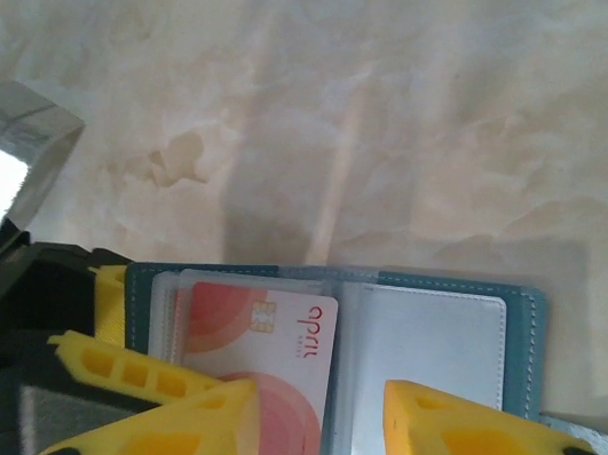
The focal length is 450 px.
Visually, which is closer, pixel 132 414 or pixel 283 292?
pixel 132 414

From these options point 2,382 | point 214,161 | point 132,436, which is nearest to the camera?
point 132,436

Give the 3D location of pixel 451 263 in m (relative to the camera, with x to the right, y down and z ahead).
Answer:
(0.053, 0.013, 0.159)

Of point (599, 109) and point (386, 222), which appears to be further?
point (386, 222)

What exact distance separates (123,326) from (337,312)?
0.275ft

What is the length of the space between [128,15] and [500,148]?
22.1cm

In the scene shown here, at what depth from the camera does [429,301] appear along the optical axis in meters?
0.162

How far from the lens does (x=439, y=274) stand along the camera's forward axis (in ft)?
0.528

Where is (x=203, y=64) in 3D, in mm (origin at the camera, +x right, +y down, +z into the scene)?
(-50, -82, 228)

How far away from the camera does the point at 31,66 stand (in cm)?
31.4

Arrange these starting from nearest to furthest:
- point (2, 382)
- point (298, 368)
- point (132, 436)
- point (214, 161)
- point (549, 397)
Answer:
point (132, 436), point (2, 382), point (549, 397), point (298, 368), point (214, 161)

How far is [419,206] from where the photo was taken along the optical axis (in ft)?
0.544

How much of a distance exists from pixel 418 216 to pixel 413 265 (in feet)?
0.060

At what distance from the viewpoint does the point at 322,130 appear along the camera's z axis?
0.190 metres

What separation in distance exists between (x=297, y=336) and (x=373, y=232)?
49 millimetres

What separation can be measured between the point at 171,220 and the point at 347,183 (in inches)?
4.02

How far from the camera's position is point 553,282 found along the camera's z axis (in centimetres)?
14.1

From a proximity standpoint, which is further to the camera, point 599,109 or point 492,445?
point 599,109

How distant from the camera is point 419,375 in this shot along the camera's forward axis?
16.2 cm

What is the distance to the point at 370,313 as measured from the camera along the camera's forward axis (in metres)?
0.169

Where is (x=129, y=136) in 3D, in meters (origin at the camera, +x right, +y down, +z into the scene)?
(-0.097, -0.051, 0.256)

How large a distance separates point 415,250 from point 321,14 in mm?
108

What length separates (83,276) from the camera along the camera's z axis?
169 millimetres
